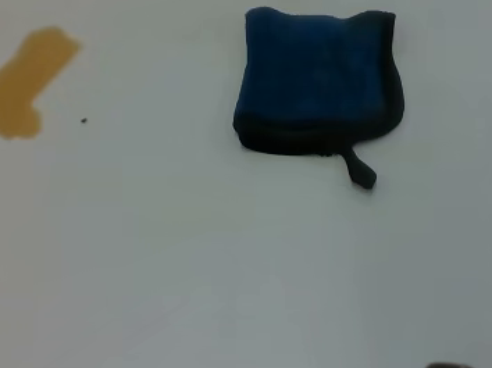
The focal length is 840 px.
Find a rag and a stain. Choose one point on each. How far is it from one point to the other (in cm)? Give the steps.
Rag: pixel (316, 81), depth: about 59.2 cm
Stain: pixel (27, 84), depth: about 61.6 cm
Difference across the image: about 20.9 cm
Depth difference = 61.6 - 59.2 = 2.4 cm
Distance = sqrt(difference across the image^2 + depth difference^2) = sqrt(20.9^2 + 2.4^2) = 21.0 cm
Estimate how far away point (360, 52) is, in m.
0.606
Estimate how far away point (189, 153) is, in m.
0.576
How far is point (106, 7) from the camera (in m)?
0.656
